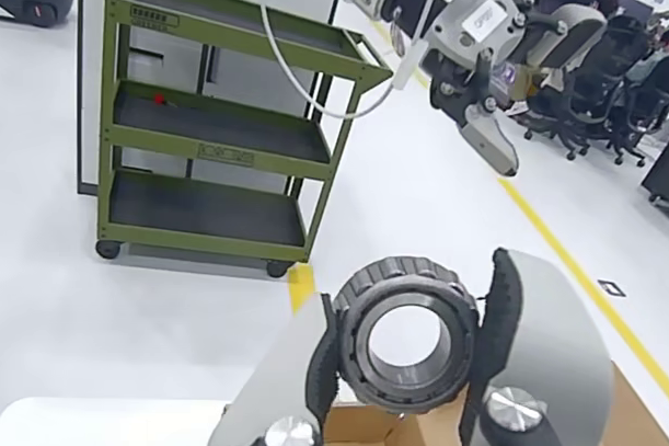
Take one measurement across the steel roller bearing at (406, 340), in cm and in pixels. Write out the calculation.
True span ≈ 3.8 cm
Opposite edges: (406, 258), (406, 412)
Span in the image = 412 - 258 = 154 px
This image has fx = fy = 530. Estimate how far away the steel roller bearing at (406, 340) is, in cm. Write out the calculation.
Depth = focal length * true span / span in the image = 530 * 3.8 / 154 = 13.1 cm
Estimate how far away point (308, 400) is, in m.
0.099
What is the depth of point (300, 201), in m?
1.934
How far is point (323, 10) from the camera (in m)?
1.566
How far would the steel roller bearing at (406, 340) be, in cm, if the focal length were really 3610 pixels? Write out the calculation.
Depth = focal length * true span / span in the image = 3610 * 3.8 / 154 = 89.1 cm
